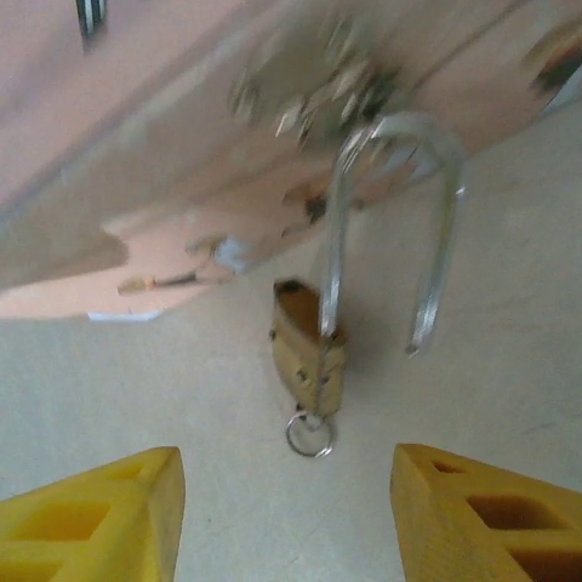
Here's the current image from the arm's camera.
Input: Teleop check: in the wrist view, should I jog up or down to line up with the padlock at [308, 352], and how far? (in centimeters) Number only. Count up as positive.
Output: 0.6
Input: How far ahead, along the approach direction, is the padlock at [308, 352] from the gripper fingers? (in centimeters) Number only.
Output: 3.3
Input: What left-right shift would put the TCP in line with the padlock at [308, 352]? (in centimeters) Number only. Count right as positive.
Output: 0.6
